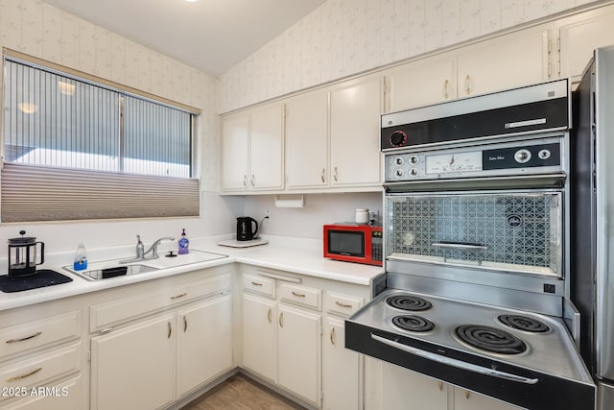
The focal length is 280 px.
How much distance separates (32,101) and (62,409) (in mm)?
1846

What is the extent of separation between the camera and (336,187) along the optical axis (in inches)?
83.9

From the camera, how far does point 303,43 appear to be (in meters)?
2.32

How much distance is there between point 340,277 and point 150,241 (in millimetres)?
1719

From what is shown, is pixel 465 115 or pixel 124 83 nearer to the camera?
pixel 465 115

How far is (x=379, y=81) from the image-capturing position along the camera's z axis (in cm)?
193

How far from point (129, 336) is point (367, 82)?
2218 millimetres

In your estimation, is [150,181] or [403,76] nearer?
[403,76]

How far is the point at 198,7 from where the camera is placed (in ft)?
6.70

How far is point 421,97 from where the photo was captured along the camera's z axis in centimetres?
176

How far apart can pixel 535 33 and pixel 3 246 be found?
3.23 m

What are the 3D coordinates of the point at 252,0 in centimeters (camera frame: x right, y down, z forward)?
(-40, -150, 206)

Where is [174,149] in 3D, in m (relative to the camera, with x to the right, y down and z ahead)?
(-1.28, -0.54, 2.71)

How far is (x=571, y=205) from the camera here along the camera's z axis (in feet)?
4.01

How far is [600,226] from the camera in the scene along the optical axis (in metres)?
0.91

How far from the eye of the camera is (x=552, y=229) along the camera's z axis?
4.12ft

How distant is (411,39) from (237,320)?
92.5 inches

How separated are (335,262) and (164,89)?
211cm

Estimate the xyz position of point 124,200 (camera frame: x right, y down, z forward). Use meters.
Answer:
(-1.49, -0.04, 2.29)

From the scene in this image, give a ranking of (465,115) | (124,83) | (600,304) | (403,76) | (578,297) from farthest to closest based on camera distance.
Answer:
1. (124,83)
2. (403,76)
3. (465,115)
4. (578,297)
5. (600,304)

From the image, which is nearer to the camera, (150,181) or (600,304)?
(600,304)

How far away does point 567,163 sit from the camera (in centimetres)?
120

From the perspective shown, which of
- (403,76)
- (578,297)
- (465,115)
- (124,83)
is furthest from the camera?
(124,83)
